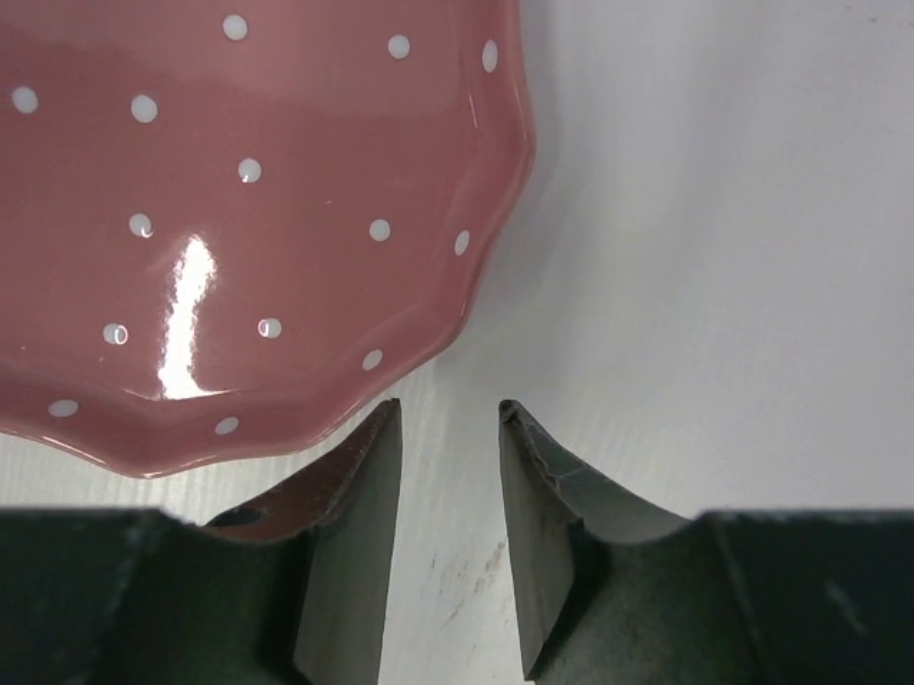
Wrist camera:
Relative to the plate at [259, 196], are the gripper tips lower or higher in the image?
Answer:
The gripper tips are lower in the image.
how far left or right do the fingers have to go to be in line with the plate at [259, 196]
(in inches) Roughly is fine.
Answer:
Probably 2 inches left.
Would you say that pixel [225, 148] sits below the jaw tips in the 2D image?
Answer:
No.
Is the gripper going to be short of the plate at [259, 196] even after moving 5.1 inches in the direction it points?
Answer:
No
